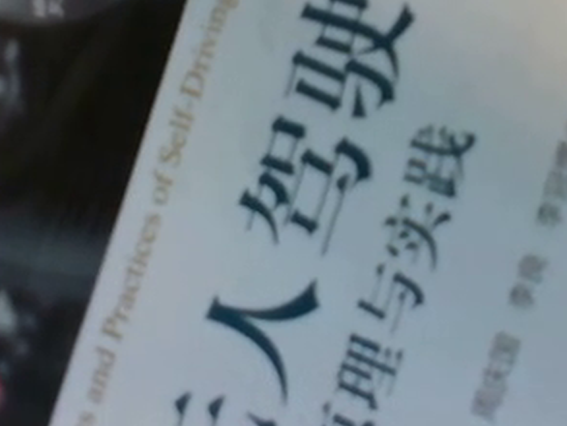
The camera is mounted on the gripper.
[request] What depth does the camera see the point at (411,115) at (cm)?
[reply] About 14.1 centimetres.
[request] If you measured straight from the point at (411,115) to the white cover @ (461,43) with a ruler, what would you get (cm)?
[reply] About 1.1 centimetres.
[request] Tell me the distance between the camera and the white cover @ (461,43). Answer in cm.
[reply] About 13.7 centimetres.
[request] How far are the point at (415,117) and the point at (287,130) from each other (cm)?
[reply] About 1.8 centimetres.
